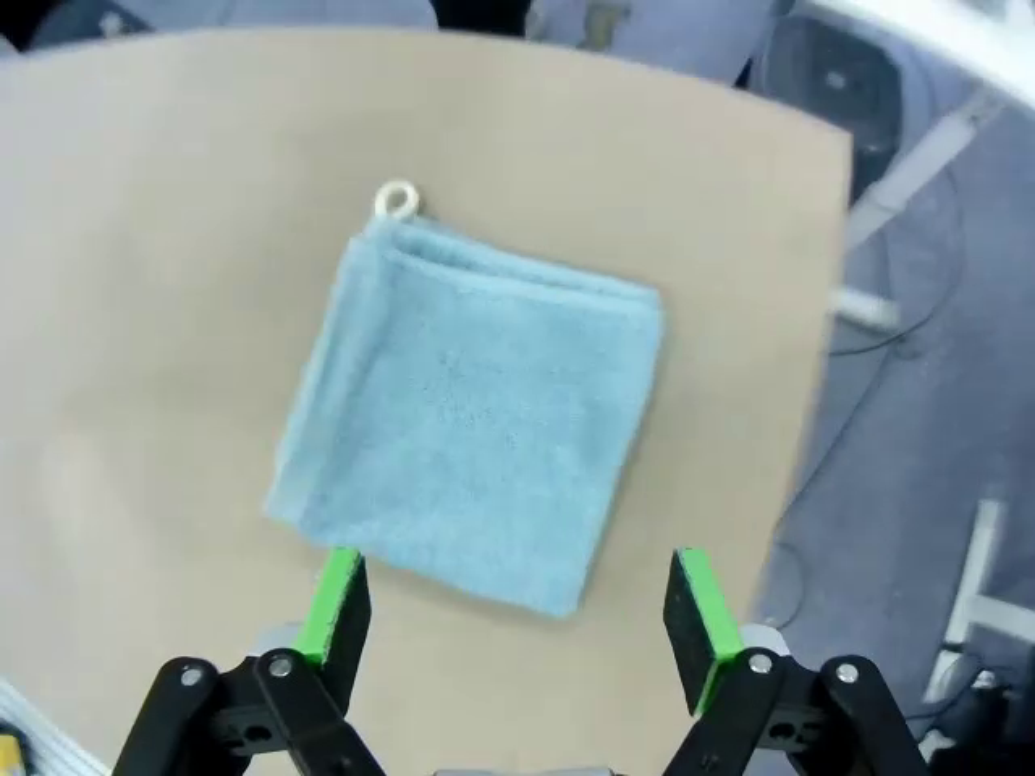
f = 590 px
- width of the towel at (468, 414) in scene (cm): 16.2
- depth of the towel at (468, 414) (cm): 28.6
